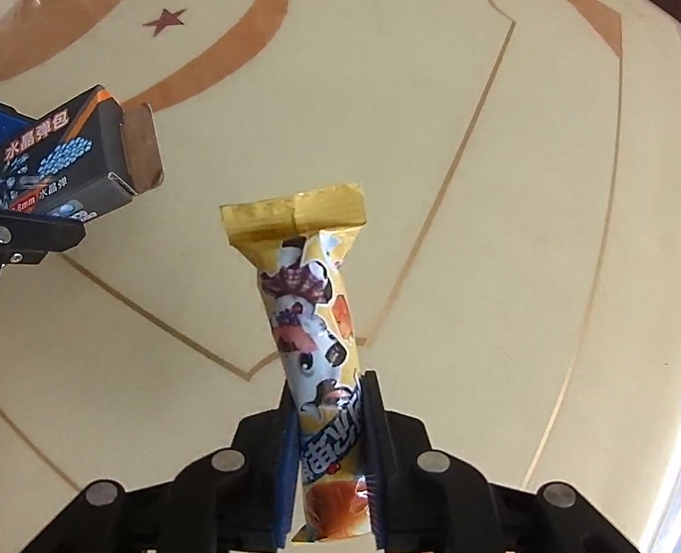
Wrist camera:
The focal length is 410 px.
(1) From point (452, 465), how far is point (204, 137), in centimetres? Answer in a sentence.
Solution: A string stretched from point (452, 465) to point (204, 137) would measure 21.3 centimetres.
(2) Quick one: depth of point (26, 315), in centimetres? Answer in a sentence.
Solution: The range from the camera to point (26, 315) is 18.5 centimetres.
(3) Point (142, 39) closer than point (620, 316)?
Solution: No.
